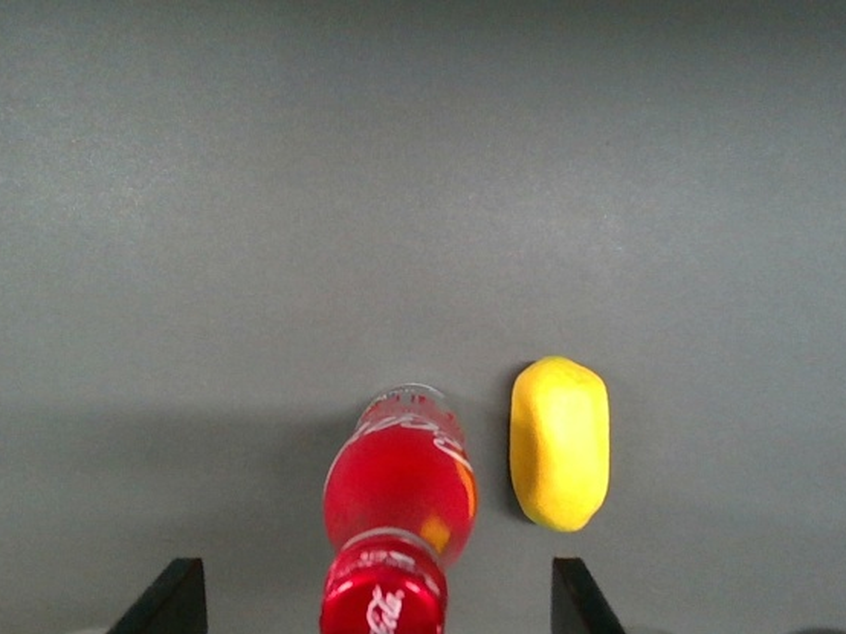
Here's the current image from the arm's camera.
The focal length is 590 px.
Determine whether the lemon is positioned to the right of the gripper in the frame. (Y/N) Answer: Y
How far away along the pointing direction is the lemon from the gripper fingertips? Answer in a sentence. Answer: The approach-axis offset between the TCP and the lemon is 10.8 cm.
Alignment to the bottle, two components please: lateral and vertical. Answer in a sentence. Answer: Lining the jaws up with the bottle requires a translation of 0.7 cm to the right and 1.7 cm up.
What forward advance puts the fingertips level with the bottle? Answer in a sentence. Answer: Along where the gripper points, the separation between its tips and the bottle is 1.4 cm.
